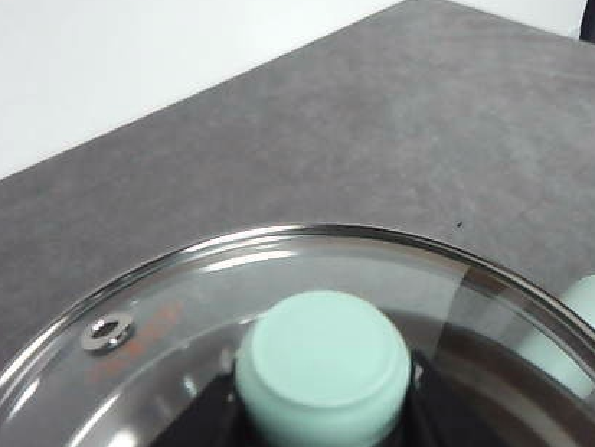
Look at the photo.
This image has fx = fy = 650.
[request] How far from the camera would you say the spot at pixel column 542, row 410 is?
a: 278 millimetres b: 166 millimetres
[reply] b
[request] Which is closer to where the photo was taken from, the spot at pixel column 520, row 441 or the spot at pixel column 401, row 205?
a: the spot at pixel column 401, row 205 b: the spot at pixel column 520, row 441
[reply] b
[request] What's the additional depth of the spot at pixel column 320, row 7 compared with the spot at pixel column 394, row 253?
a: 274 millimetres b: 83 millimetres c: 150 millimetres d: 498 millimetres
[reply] d
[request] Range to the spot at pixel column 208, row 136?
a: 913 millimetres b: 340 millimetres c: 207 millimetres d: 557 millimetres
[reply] d
